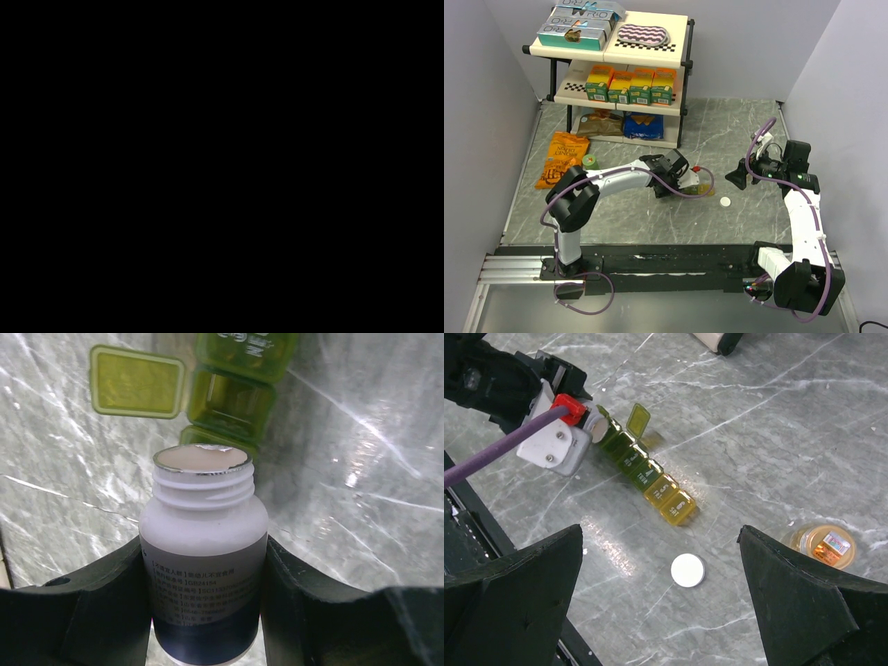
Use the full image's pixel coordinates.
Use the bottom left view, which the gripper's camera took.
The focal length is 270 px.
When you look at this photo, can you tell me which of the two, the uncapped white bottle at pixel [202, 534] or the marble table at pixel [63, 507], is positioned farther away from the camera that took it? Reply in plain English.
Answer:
Between the uncapped white bottle at pixel [202, 534] and the marble table at pixel [63, 507], the greater distance from the camera belongs to the marble table.
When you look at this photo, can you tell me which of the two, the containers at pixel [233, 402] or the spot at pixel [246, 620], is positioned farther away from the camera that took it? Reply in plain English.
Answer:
Between the containers at pixel [233, 402] and the spot at pixel [246, 620], the greater distance from the camera belongs to the containers at pixel [233, 402].
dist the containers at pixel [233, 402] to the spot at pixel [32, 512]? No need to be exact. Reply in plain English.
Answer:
Measured in 3D, the distance from the containers at pixel [233, 402] to the spot at pixel [32, 512] is 22 cm.
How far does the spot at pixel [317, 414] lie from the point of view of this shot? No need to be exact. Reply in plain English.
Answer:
The spot at pixel [317, 414] lies at roughly 14 cm from the camera.
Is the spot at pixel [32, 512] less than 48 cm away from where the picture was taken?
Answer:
Yes.
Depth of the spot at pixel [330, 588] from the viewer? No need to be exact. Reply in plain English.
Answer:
The spot at pixel [330, 588] lies at roughly 7 cm from the camera.
